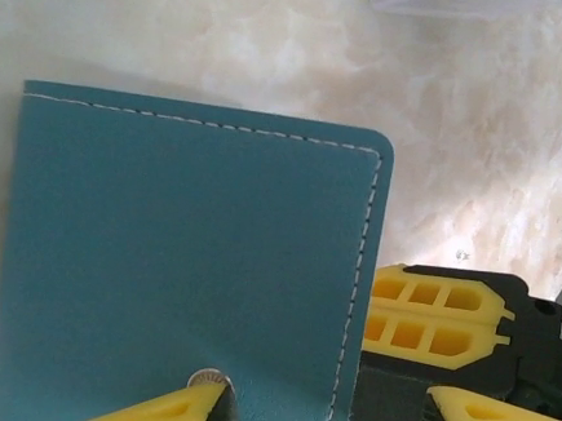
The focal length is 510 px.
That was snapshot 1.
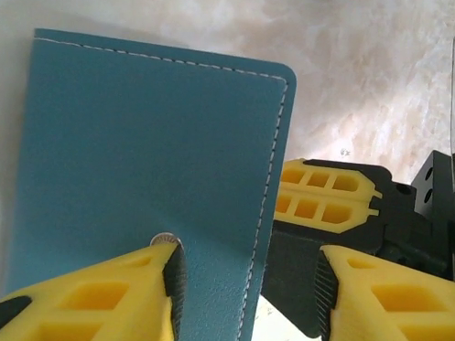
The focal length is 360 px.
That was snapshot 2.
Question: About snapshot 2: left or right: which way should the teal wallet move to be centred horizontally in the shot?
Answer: right

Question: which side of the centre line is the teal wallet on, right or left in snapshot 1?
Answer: left

